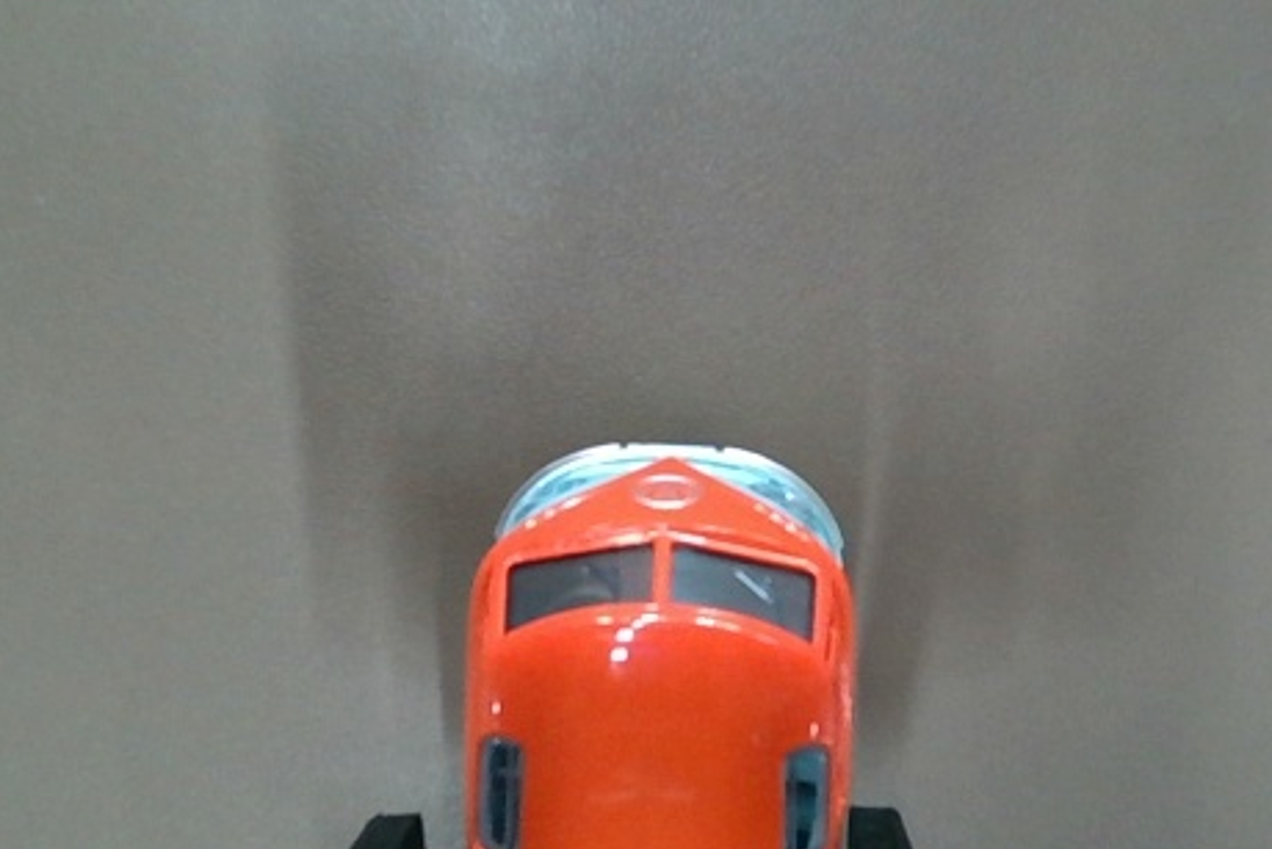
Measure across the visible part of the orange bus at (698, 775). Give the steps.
Physical span: about 4.3 cm
Endpoints: (468, 775), (847, 775)
Span in the image = 847 - 468 = 379 px
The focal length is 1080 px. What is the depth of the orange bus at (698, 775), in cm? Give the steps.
Distance from the camera = focal length * physical span / span in the image = 1080 * 4.3 / 379 = 12.3 cm
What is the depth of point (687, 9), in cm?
15.6
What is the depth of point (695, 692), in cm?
11.5
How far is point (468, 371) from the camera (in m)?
0.164
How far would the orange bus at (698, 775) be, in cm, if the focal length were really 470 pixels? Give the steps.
Distance from the camera = focal length * physical span / span in the image = 470 * 4.3 / 379 = 5.3 cm
